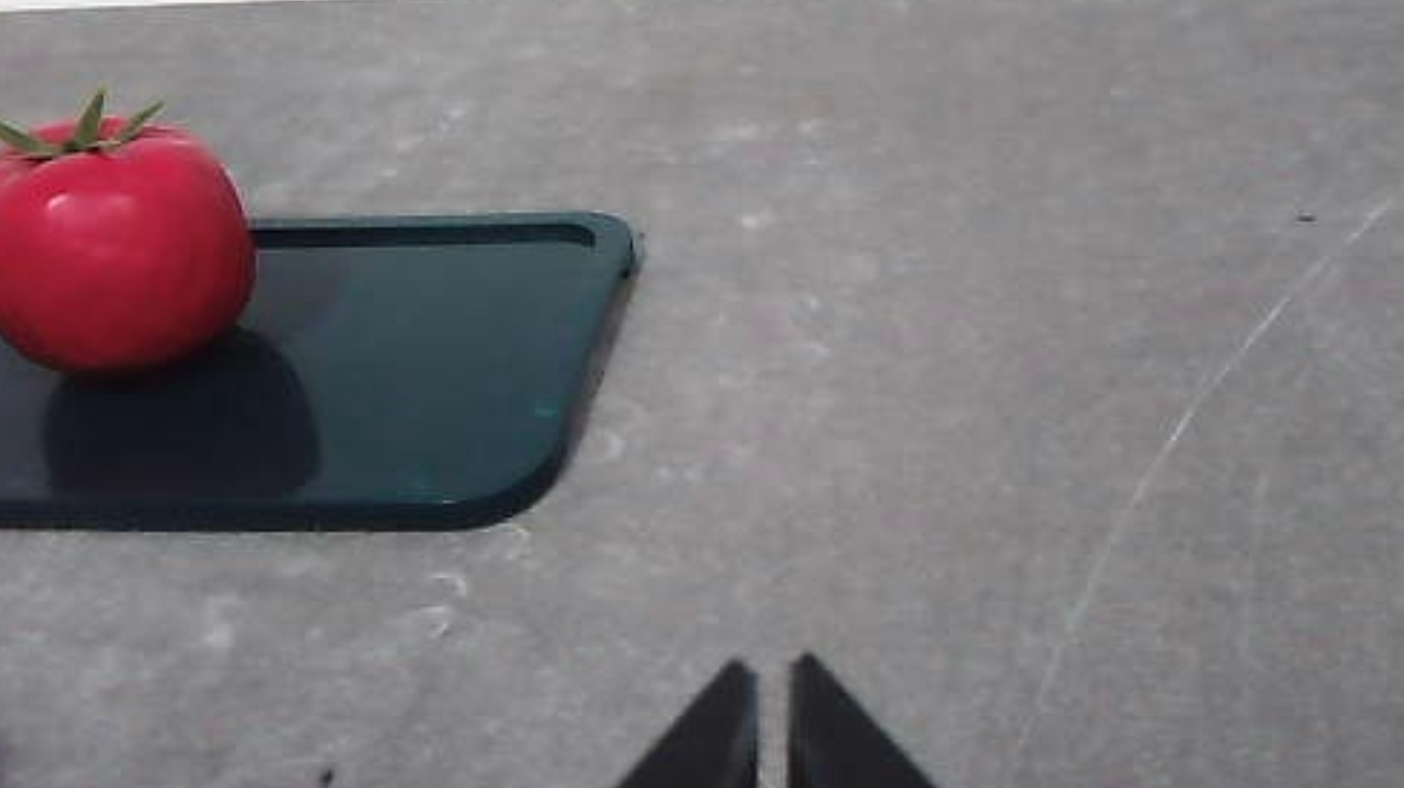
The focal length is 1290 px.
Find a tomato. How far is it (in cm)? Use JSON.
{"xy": [99, 237], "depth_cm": 34.9}
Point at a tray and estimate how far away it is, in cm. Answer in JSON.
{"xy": [407, 372], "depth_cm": 38.3}
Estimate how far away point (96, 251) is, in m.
0.349
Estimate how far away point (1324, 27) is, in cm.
58.8
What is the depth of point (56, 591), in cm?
31.7
